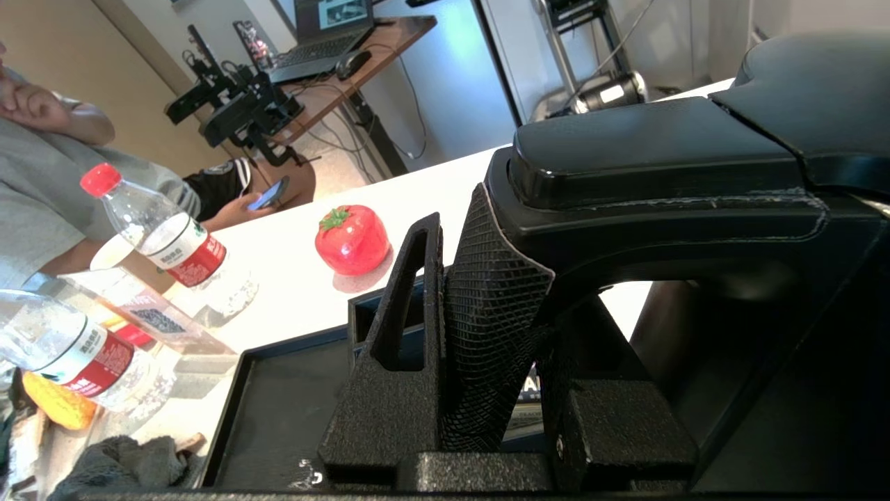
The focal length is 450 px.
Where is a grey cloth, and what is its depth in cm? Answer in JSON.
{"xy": [53, 216], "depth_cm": 81.7}
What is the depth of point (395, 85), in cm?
173.3
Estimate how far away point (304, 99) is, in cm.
112.0
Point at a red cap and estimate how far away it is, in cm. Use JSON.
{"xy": [100, 179], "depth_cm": 43.6}
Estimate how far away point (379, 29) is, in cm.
123.6
